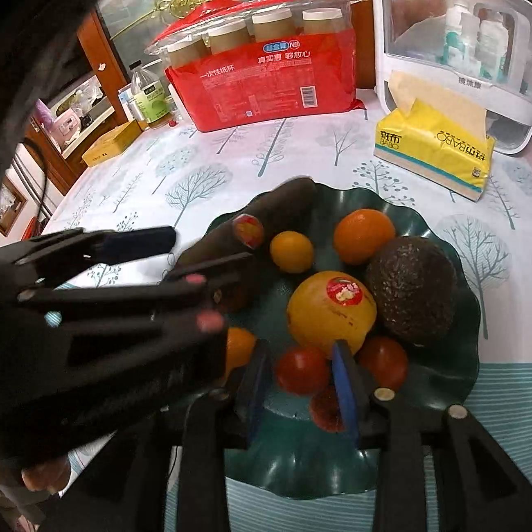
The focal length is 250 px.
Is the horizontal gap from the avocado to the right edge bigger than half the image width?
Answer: no
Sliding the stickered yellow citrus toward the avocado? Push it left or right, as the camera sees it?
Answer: right
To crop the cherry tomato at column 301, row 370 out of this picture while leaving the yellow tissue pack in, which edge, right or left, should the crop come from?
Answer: left
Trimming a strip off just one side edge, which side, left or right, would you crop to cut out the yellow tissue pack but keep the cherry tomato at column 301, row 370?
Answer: right
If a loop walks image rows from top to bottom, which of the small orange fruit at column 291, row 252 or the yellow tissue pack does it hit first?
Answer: the yellow tissue pack
